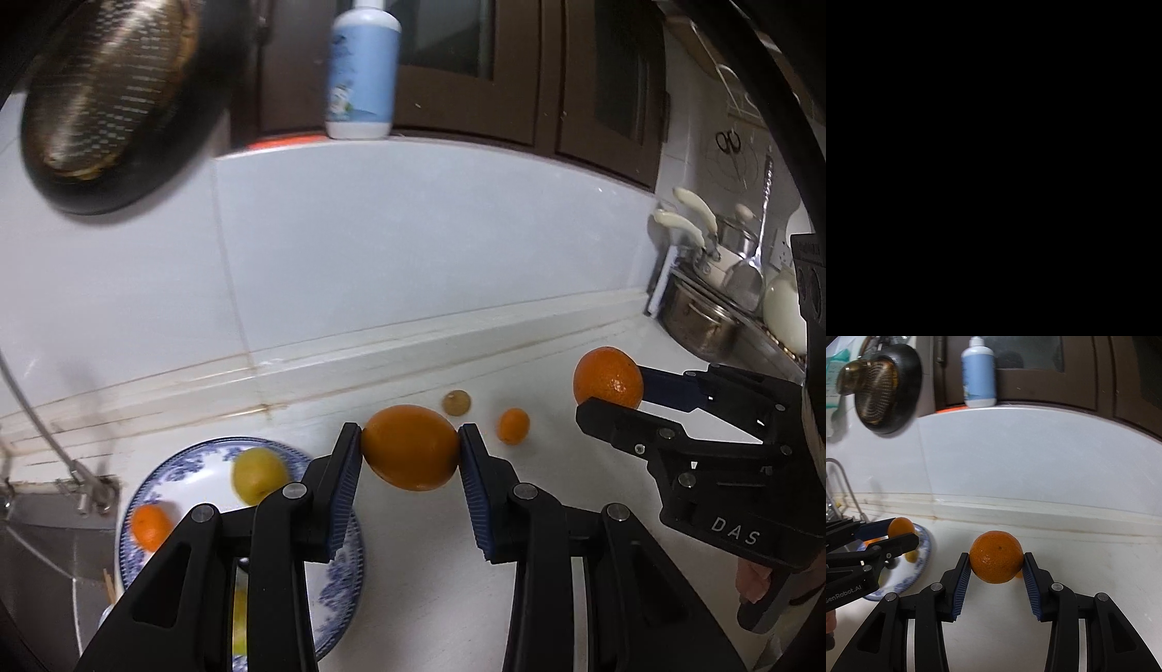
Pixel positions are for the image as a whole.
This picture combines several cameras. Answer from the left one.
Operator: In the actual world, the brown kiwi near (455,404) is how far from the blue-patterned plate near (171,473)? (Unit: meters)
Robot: The distance is about 0.282 metres.
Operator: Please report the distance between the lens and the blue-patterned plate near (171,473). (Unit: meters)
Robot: The blue-patterned plate near (171,473) sits about 0.211 metres away.
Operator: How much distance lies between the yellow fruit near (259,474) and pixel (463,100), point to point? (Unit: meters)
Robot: Approximately 0.411 metres.
